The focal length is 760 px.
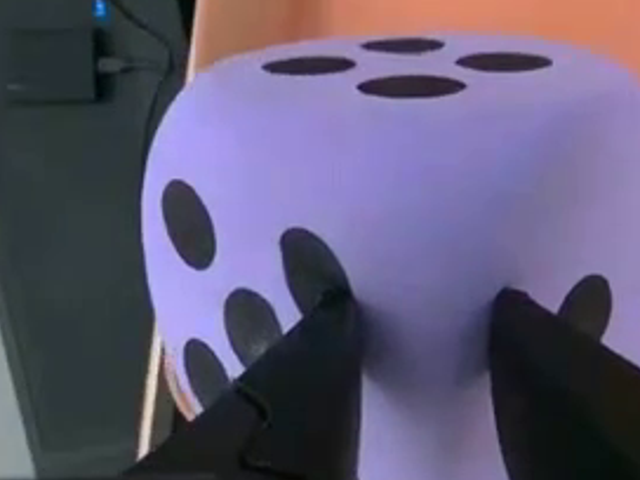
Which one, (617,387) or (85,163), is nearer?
(617,387)

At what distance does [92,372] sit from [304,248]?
604 millimetres

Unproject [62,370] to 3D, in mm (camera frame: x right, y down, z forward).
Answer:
(-221, 111, 675)

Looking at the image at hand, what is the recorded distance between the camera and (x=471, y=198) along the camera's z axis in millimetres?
94

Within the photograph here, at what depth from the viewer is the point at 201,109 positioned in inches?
4.53

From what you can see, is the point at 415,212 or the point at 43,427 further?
the point at 43,427

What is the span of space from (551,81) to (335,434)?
69 millimetres

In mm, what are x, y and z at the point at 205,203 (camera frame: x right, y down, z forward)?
(-17, -6, 118)

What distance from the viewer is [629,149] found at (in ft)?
0.370

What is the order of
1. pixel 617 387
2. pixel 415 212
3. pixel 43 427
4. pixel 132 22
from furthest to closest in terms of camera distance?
pixel 43 427 → pixel 132 22 → pixel 415 212 → pixel 617 387

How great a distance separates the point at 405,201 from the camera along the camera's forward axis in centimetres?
9.5

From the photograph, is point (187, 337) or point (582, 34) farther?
point (582, 34)

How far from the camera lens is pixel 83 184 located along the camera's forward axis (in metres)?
0.643

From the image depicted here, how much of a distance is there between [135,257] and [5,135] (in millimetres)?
155

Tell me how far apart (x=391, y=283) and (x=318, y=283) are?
11 mm

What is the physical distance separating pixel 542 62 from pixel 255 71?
50 millimetres

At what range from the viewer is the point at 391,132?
0.097 metres

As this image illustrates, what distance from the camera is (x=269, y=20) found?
19.8 centimetres

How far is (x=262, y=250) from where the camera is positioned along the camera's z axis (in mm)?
110

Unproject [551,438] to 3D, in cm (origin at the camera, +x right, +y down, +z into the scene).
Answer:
(2.4, 2.1, 8.0)

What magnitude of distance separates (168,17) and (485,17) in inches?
17.45

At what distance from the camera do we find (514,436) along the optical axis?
0.093 metres

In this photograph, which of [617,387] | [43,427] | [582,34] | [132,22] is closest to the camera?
[617,387]
